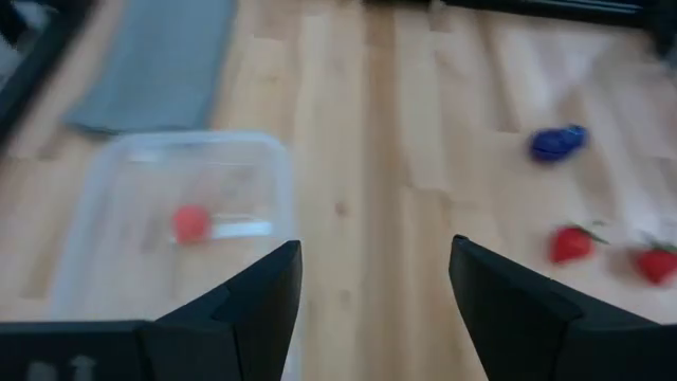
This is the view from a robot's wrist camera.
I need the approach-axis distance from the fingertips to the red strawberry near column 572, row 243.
Approximately 15.6 centimeters.
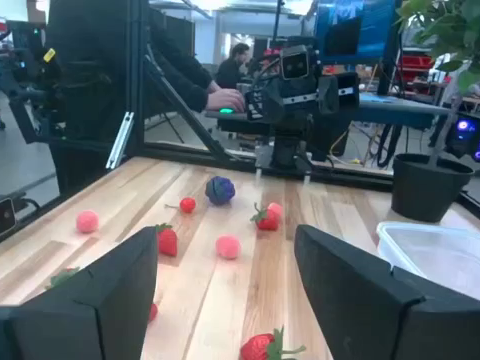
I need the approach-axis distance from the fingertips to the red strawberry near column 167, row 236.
Approximately 27.1 centimeters.
